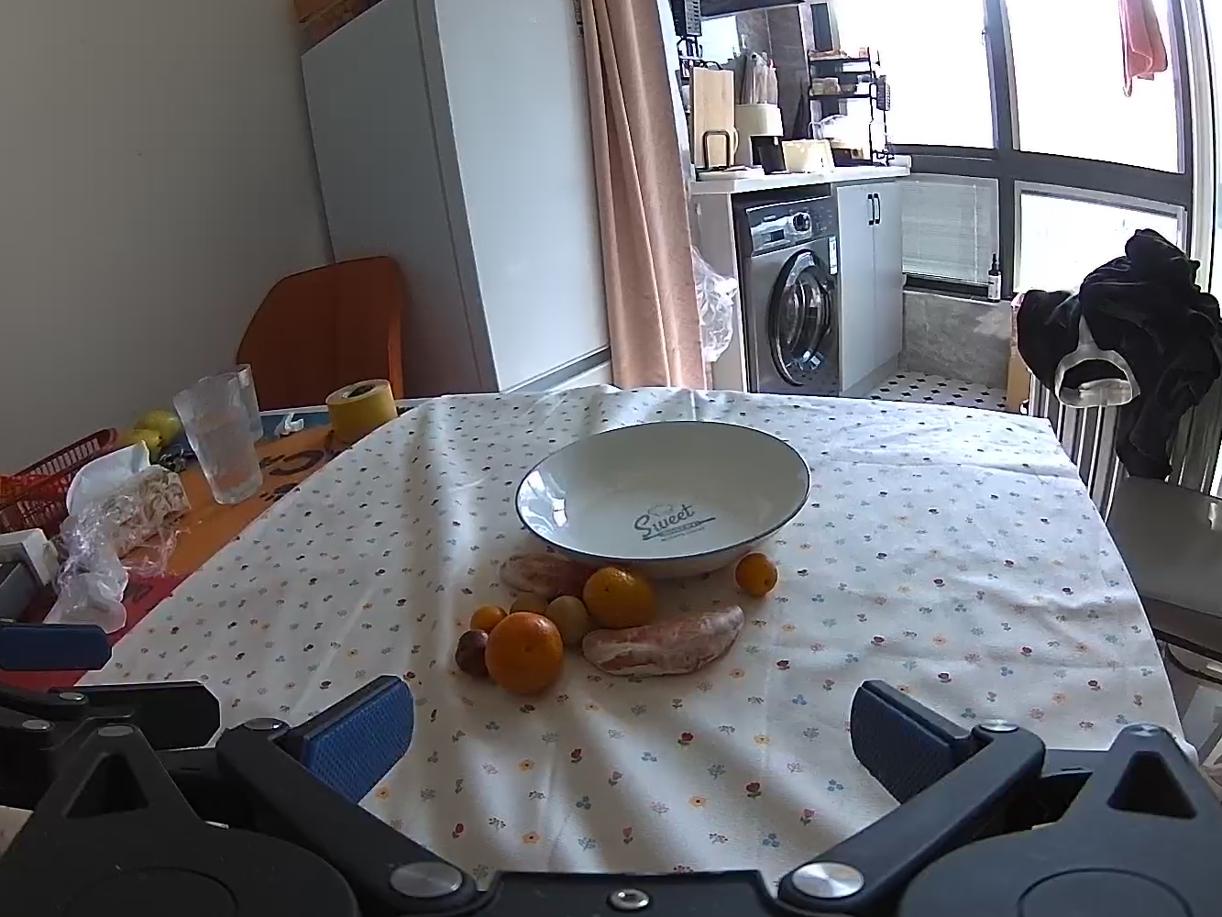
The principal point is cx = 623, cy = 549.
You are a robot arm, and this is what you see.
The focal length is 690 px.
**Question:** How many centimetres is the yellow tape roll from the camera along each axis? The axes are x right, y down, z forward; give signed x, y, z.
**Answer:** [-30.2, -12.5, 72.7]

